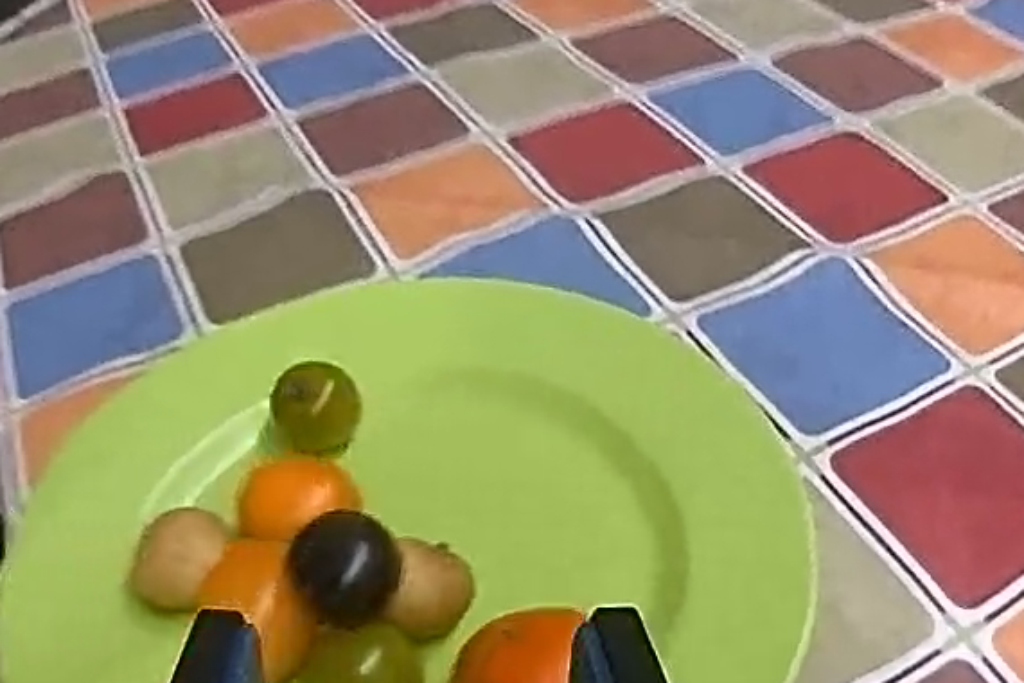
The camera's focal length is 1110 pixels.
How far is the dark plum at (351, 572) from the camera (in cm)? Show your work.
Actual size ≈ 2.7 cm
Opposite edges: (317, 519), (380, 618)
Size in the image = √((380 - 317)² + (618 - 519)²) = 117 px
Depth = focal length × actual size / size in the image = 1110 × 2.7 / 117 = 25.6 cm
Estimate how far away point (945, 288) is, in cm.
37.4
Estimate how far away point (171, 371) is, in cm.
35.5
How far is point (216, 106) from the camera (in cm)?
55.5
